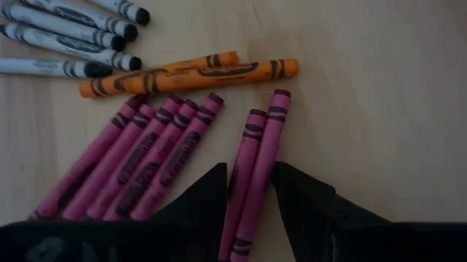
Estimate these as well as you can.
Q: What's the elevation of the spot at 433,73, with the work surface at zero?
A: 0 cm.
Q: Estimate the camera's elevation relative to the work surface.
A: 12 cm.
